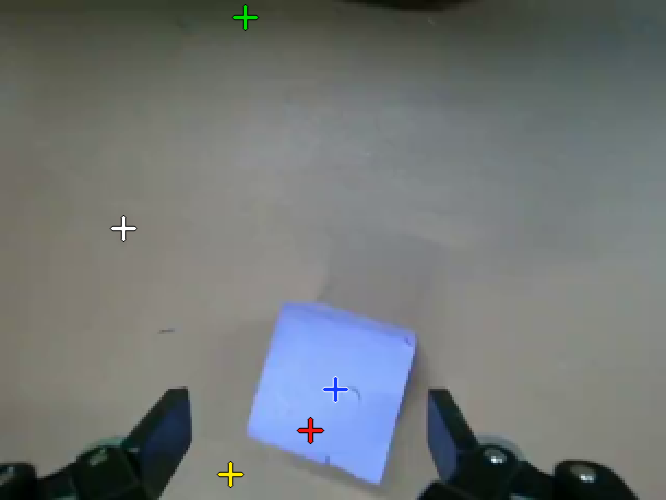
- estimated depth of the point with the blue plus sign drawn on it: 172 mm
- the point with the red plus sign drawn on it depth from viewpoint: 171 mm
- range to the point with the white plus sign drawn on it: 267 mm
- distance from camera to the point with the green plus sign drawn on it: 271 mm
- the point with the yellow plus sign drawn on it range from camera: 235 mm
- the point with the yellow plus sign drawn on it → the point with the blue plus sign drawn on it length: 113 mm
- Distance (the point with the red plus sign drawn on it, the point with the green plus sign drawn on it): 261 mm
